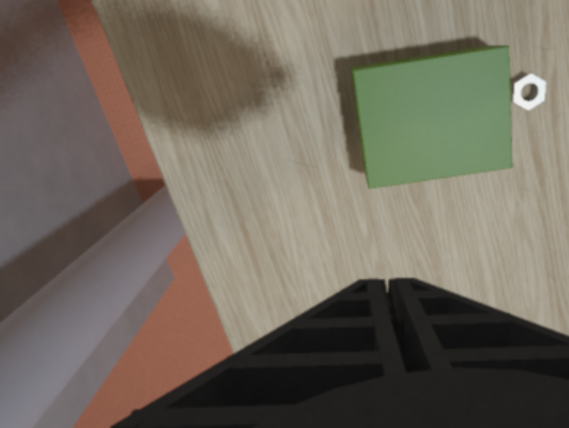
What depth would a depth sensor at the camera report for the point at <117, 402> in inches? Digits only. 48.9
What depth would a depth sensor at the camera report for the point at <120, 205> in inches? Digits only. 38.5
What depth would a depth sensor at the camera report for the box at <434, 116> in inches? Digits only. 11.3
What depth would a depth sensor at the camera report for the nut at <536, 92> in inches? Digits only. 12.2
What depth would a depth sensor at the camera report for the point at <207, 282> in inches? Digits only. 15.0
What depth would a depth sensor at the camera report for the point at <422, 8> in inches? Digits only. 12.0
